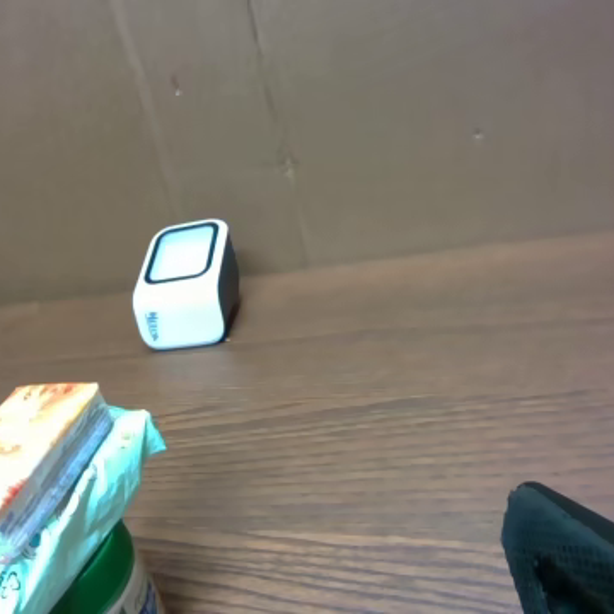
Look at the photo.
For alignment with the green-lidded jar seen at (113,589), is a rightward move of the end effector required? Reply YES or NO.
NO.

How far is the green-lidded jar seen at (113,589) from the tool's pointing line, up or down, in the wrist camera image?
13.5 centimeters down.

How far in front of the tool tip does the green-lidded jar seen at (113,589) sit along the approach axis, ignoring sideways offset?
About 8.9 centimeters.

